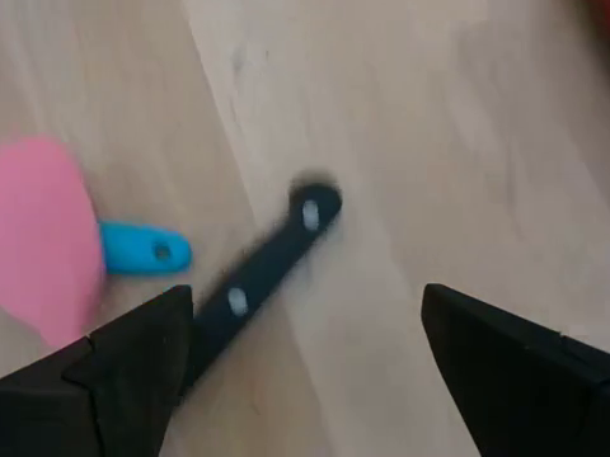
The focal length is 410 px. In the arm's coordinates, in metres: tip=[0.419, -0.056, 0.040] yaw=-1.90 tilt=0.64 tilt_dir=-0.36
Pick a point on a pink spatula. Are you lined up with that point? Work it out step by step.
Pink spatula: pixel (33, 229)
Spot straight below the gripper: (293, 313)
Offset right in the image ≈ -0.087 m
Offset up in the image ≈ 0.024 m
Image right, in the arm's axes = (cos(yaw), sin(yaw)) = (cos(-1.90), sin(-1.90)) = (-0.323, -0.946)
Image up, in the arm's axes = (-sin(yaw), cos(yaw)) = (0.946, -0.323)
Move = offset right * image right + offset up * image up = -0.087 * (-0.323, -0.946) + 0.024 * (0.946, -0.323) = (0.051, 0.075) m
Goal = tip + move = (0.419, -0.056) + (0.051, 0.075) = (0.470, 0.019) m
Length of the move = sqrt(0.051^2 + 0.075^2) = 0.091 m
Lined up (within 0.02 m)? 0.091 >= 0.02, so no
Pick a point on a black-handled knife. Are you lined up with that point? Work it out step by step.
Black-handled knife: pixel (263, 282)
Spot straight below the gripper: (293, 313)
Offset right in the image ≈ -0.011 m
Offset up in the image ≈ 0.009 m
Image right, in the arm's axes = (cos(yaw), sin(yaw)) = (cos(-1.90), sin(-1.90)) = (-0.323, -0.946)
Image up, in the arm's axes = (-sin(yaw), cos(yaw)) = (0.946, -0.323)
Move = offset right * image right + offset up * image up = -0.011 * (-0.323, -0.946) + 0.009 * (0.946, -0.323) = (0.012, 0.007) m
Goal = tip + move = (0.419, -0.056) + (0.012, 0.007) = (0.431, -0.049) m
Length of the move = sqrt(0.012^2 + 0.007^2) = 0.014 m
Lined up (within 0.02 m)? 0.014 < 0.02, so yes
